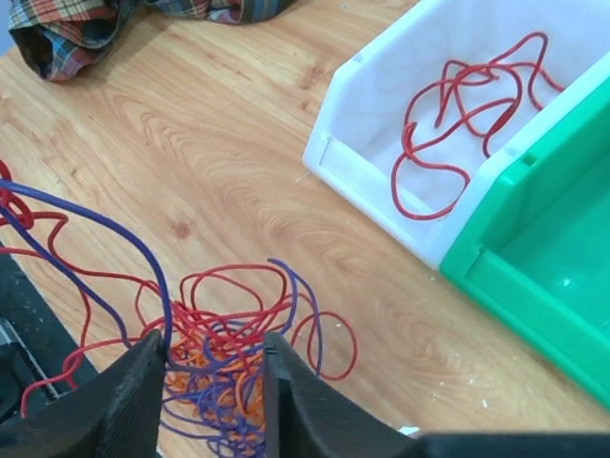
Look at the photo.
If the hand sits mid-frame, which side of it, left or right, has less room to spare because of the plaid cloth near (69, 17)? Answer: left
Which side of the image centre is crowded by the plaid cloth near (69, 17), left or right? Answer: left
